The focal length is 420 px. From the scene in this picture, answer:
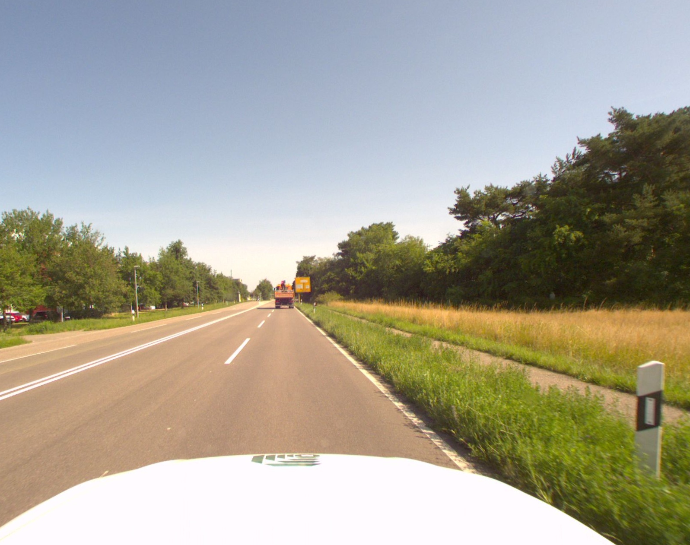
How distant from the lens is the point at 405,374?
21.9 ft

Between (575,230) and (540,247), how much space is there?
122 inches

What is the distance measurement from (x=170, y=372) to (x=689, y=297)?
37255 millimetres

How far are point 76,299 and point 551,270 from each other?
4434cm

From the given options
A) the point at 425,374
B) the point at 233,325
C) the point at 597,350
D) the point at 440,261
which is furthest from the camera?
the point at 440,261

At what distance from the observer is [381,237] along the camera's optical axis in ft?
262

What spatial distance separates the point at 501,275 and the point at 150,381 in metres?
41.4

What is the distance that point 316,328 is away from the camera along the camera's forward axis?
19388mm

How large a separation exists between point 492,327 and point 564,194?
3309cm

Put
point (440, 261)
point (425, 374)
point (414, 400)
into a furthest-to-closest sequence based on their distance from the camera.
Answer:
point (440, 261) > point (425, 374) > point (414, 400)

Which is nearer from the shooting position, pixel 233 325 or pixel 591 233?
pixel 233 325

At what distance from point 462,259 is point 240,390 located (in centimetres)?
4275

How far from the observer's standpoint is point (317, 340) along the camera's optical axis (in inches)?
570

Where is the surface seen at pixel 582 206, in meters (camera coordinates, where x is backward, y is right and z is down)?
(-38.50, 19.03, -5.21)

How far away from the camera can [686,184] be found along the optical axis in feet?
140

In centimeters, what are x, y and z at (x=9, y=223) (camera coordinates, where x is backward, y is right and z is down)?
(-3690, -3308, -491)

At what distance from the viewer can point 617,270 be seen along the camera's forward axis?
37.0 m

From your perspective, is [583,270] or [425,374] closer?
[425,374]

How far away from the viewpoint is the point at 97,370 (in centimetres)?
800

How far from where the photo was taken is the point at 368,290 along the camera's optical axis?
66.2 metres

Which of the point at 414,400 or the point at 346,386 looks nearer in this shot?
the point at 414,400

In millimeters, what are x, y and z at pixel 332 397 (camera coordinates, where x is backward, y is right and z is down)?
(-6232, -226, 1864)

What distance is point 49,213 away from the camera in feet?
133
